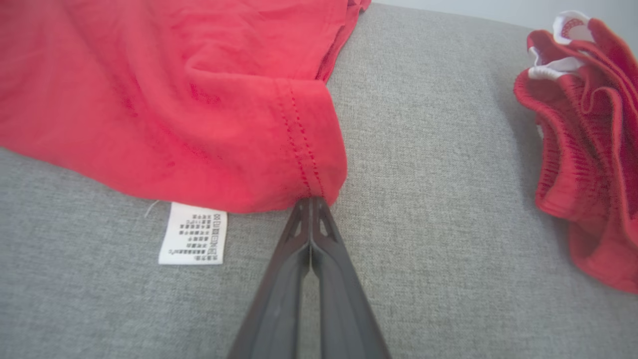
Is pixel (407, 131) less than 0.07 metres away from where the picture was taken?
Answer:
no
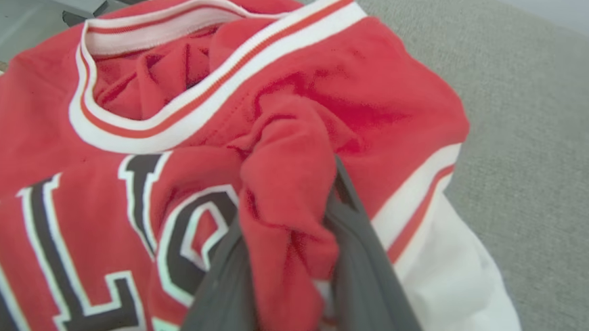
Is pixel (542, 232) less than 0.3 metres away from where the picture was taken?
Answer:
yes
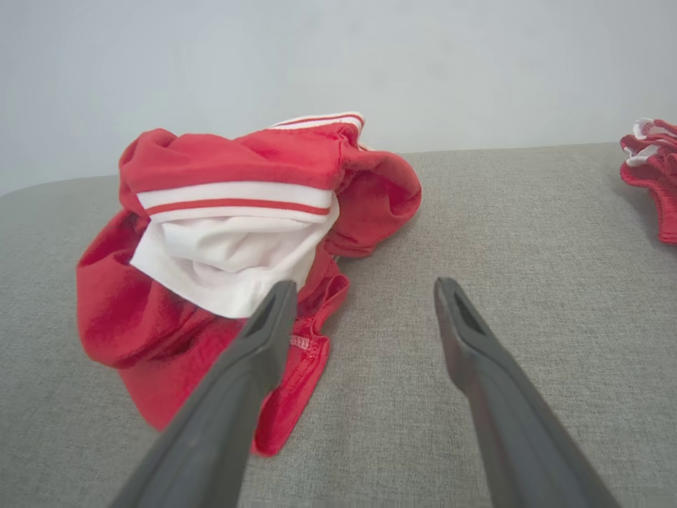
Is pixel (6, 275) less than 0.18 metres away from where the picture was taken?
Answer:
no
